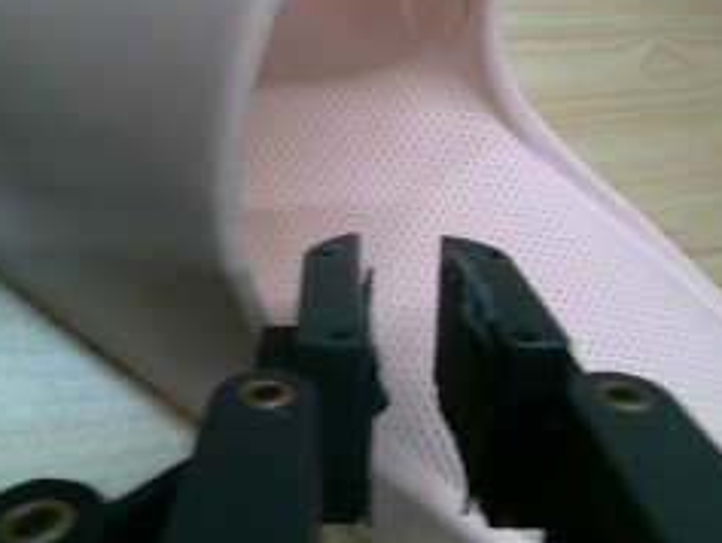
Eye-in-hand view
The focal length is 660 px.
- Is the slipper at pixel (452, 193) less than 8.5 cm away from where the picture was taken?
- Nope
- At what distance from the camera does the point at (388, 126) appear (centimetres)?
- 16.5 cm
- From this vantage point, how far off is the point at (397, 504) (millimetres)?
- 123 mm
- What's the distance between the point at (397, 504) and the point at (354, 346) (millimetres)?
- 59 mm
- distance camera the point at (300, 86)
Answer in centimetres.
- 16.1 cm
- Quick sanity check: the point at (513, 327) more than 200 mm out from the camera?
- Nope
